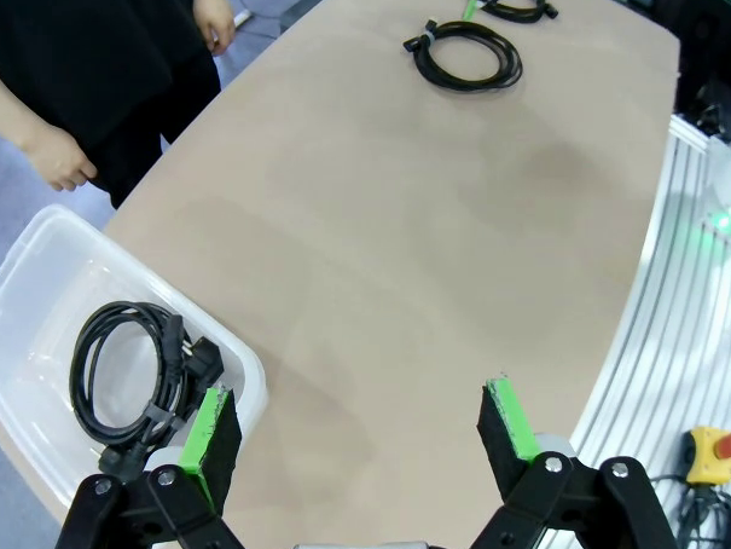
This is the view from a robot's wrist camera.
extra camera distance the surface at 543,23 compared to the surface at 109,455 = 0.279 m
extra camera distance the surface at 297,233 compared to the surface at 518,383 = 0.072 m
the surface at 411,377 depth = 0.418 m
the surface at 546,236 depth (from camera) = 0.469 m
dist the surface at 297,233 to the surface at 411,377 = 0.199 m
